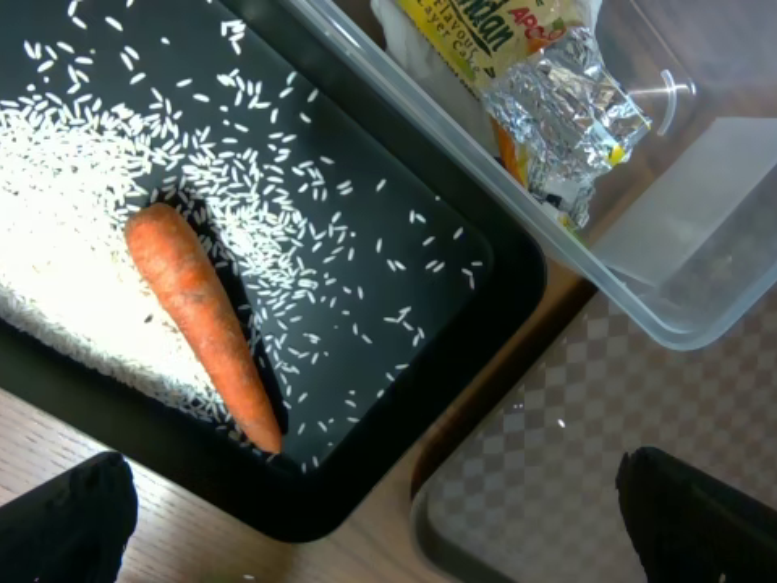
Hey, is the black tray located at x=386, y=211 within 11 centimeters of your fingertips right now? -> Nope
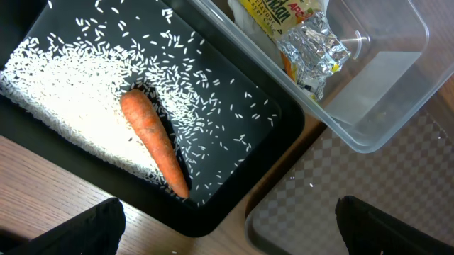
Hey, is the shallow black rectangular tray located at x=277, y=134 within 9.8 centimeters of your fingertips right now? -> Nope
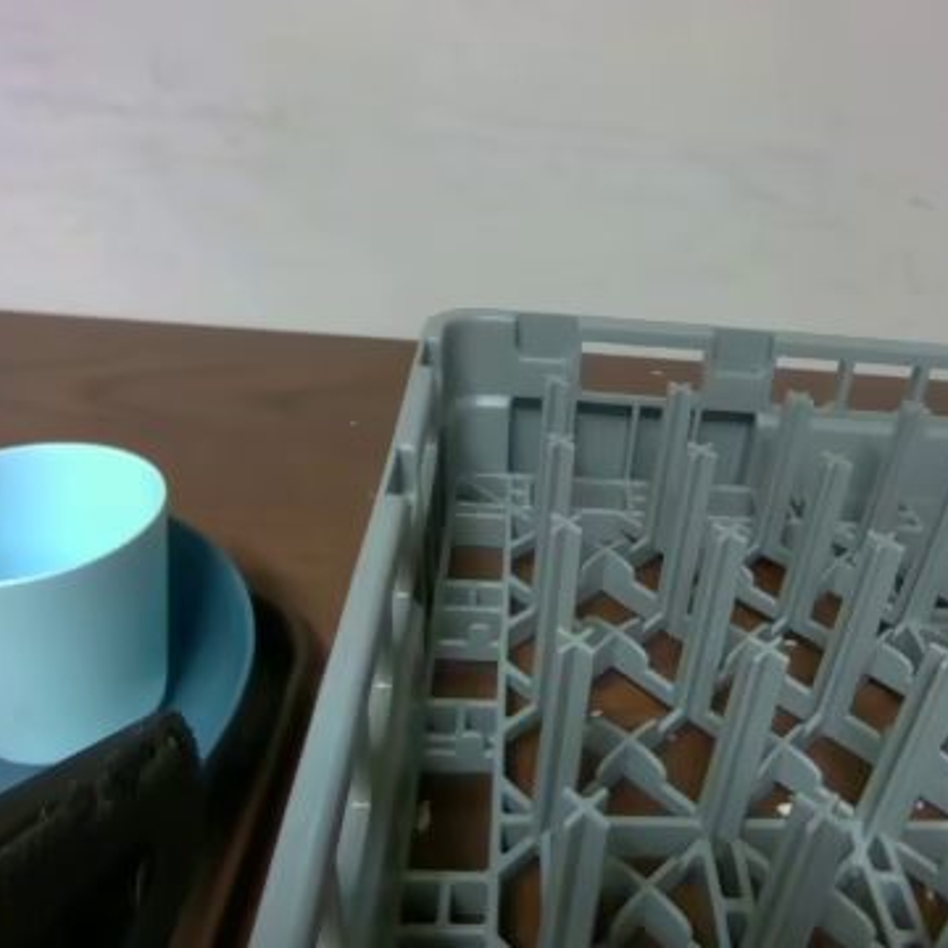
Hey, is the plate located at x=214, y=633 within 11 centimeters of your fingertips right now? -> Nope
